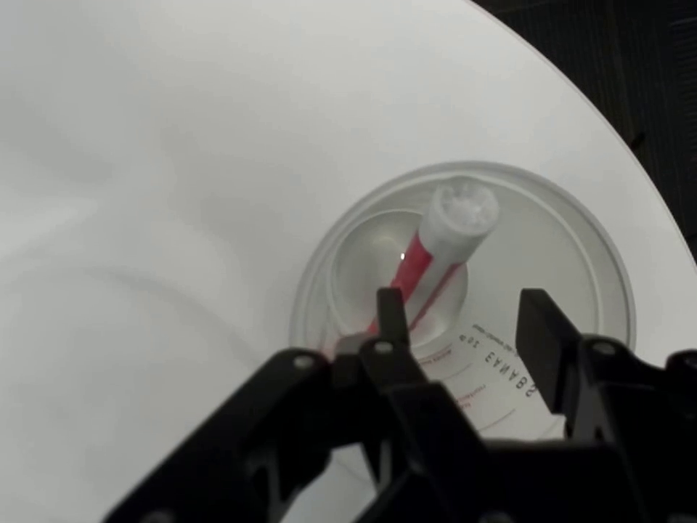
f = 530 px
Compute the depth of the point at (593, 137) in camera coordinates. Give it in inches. About 9.7 in from the camera.
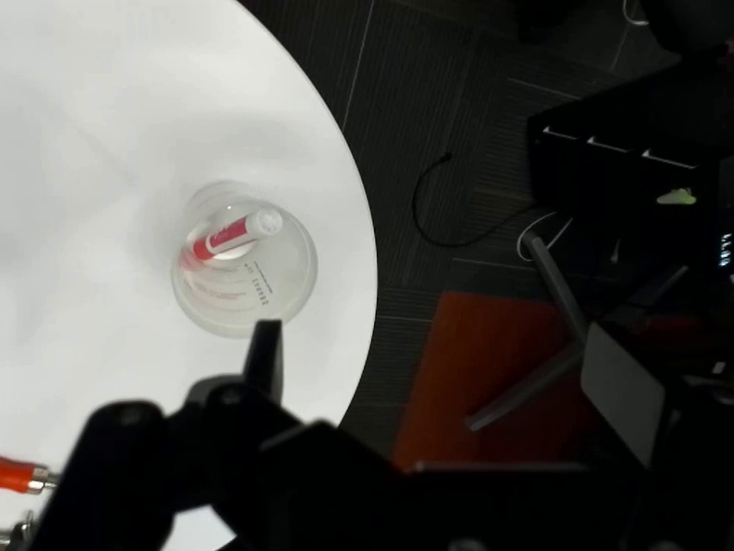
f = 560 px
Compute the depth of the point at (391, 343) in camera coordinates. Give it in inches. About 57.6 in from the camera.
